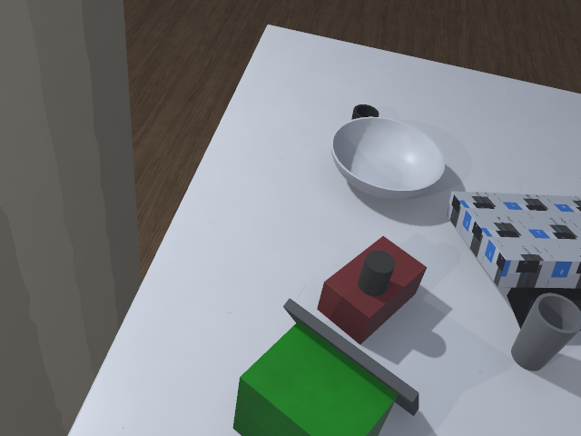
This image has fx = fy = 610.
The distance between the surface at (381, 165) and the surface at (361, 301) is 281 millimeters.
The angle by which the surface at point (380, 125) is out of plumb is 22 degrees.
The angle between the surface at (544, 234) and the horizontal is 17 degrees.
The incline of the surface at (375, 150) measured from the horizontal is 35 degrees.
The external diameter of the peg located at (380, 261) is 30 millimeters.
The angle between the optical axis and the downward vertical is 46 degrees.
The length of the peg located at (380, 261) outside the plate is 36 millimeters.
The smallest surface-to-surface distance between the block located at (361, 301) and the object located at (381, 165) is 81 millimeters.
